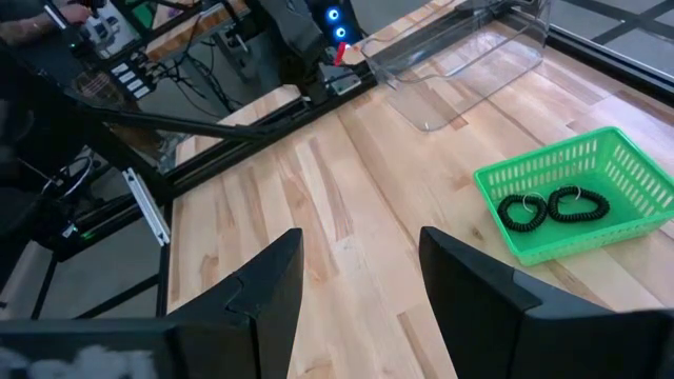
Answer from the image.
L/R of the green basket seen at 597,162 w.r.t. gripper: Right
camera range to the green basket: 38.6 cm
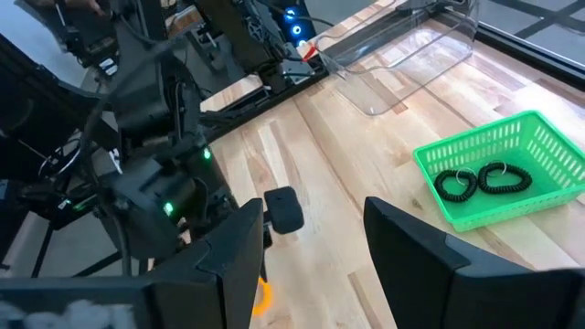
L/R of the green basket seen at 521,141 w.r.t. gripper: Right
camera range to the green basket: 38.4 cm
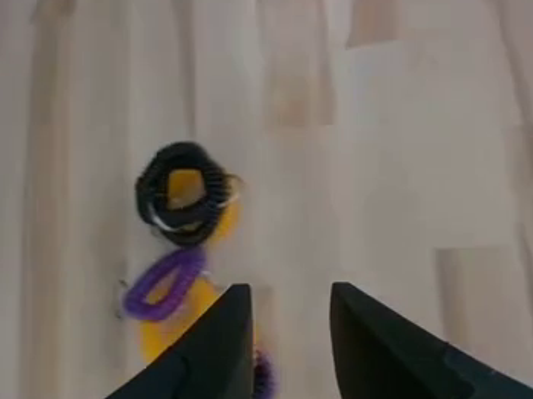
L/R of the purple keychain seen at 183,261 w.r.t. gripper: Left
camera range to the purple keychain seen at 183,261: 28.6 cm
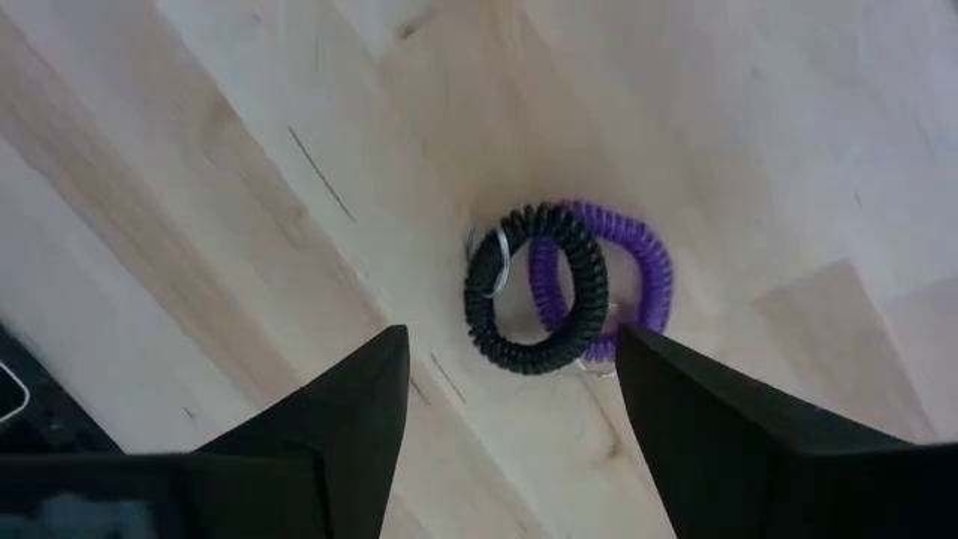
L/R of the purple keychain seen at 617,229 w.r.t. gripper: Right
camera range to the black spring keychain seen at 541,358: 15.6 cm
